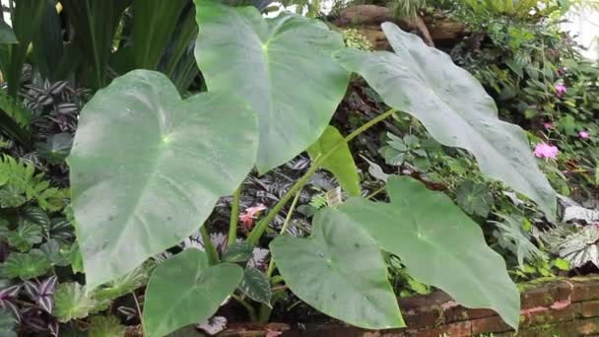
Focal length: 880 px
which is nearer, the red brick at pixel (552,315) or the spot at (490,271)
spot at (490,271)
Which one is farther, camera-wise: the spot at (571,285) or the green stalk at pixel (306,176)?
spot at (571,285)
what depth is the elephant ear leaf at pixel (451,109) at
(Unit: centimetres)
211
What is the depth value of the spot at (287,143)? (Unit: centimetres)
188
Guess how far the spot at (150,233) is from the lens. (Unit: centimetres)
163
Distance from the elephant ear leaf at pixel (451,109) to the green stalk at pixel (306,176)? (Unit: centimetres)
43
